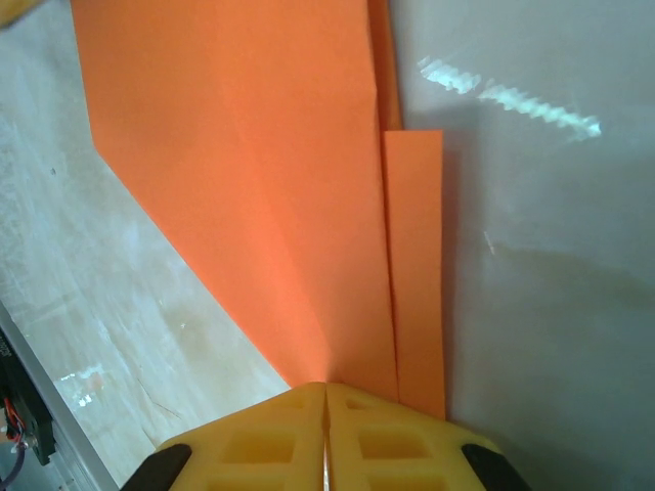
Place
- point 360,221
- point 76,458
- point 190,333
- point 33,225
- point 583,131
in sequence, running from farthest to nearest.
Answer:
point 76,458
point 33,225
point 190,333
point 360,221
point 583,131

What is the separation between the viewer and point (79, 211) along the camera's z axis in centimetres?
16.6

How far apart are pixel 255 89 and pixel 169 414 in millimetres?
133

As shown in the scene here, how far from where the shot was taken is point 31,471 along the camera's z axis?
0.394m

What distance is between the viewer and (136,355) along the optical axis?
16.4 centimetres

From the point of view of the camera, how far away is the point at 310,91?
0.069 m

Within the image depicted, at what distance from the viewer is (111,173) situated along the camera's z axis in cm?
13.7

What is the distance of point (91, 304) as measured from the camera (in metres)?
0.183

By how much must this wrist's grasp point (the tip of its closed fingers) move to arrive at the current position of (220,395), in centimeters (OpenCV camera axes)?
(-3.4, 1.0, 3.3)

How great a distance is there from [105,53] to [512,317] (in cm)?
12.2

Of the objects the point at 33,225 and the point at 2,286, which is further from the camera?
the point at 2,286

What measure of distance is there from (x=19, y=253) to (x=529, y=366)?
29.0 centimetres

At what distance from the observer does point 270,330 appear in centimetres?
9.5

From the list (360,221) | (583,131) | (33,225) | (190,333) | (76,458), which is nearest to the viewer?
(583,131)

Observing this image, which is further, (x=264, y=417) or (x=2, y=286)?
(x=2, y=286)

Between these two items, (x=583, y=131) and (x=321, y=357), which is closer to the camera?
(x=583, y=131)

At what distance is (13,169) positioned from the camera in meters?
0.213

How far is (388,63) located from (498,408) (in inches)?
2.30

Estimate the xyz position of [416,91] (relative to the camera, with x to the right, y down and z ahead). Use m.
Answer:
(0.014, -0.025, 0.062)

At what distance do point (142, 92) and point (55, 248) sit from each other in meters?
0.134

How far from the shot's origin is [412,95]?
0.063 metres

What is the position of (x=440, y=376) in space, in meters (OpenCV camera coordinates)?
(0.020, 0.022, 0.070)

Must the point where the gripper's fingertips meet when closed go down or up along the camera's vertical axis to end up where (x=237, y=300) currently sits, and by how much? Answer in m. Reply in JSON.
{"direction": "up", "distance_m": 0.023}

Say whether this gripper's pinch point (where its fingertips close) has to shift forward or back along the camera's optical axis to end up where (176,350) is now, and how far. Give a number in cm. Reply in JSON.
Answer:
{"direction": "forward", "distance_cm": 4.5}

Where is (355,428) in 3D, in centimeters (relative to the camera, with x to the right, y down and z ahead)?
(0.5, 3.1, 6.9)

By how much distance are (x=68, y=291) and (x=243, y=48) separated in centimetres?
18.1

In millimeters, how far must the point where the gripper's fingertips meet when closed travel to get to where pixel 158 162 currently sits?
77
